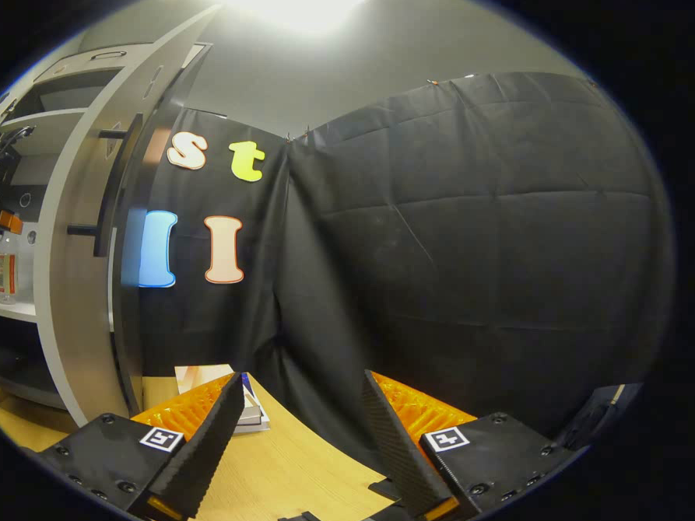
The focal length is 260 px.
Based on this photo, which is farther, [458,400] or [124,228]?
[458,400]

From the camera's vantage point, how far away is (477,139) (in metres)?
0.624

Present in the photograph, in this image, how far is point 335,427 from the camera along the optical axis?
2.582ft

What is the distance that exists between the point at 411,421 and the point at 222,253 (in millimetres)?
962

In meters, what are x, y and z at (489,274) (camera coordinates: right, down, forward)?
(0.396, 0.037, 0.602)

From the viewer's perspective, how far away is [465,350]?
2.011 ft

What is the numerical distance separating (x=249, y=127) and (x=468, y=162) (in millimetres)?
1075

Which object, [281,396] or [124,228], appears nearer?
[124,228]

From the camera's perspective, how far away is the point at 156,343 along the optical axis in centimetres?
62.1

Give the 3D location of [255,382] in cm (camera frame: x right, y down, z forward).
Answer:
(-31.1, 49.8, 73.8)

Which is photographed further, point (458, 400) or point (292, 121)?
point (292, 121)

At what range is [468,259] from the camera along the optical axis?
64.4 cm

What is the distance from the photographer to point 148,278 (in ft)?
1.921

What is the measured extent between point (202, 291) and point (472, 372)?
0.969 meters

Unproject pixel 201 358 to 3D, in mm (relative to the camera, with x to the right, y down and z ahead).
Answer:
(-551, 433, 761)

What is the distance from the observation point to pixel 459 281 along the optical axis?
0.652 meters

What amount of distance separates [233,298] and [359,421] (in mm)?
755

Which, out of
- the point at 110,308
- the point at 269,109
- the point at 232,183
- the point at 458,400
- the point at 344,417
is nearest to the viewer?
the point at 110,308

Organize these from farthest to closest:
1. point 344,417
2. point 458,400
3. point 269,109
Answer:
point 269,109 → point 344,417 → point 458,400

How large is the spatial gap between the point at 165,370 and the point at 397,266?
0.934 meters

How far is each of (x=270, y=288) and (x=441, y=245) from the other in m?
0.765

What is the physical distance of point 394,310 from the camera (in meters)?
0.766

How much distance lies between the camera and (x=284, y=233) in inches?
43.92
